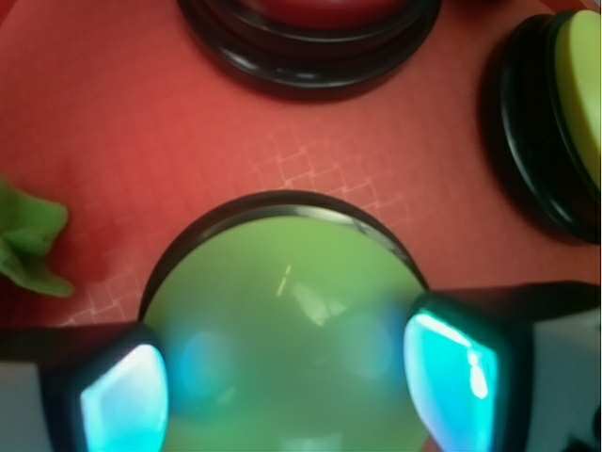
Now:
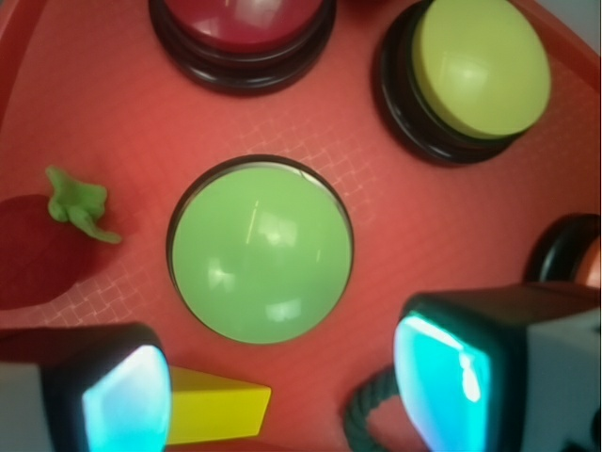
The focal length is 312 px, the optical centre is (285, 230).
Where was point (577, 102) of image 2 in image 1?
out of view
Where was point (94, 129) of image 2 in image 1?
[68, 121]
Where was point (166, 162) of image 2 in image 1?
[161, 183]
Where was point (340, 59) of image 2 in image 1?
[438, 68]
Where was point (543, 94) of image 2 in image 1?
out of view
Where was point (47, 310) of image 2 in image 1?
out of view
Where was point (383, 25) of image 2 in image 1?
[498, 33]
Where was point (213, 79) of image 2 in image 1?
[252, 68]
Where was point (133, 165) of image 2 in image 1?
[112, 180]
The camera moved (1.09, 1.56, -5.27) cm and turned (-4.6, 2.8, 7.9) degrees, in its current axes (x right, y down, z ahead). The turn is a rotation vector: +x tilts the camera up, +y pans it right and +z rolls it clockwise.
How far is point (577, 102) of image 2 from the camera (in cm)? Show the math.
Same point in image 1: out of view, so can't triangulate
Estimated depth ≈ 16.6 cm
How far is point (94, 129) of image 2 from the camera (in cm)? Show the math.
Same point in image 1: (68, 121)
Lens distortion: too large to triangulate
Estimated depth ≈ 14.2 cm
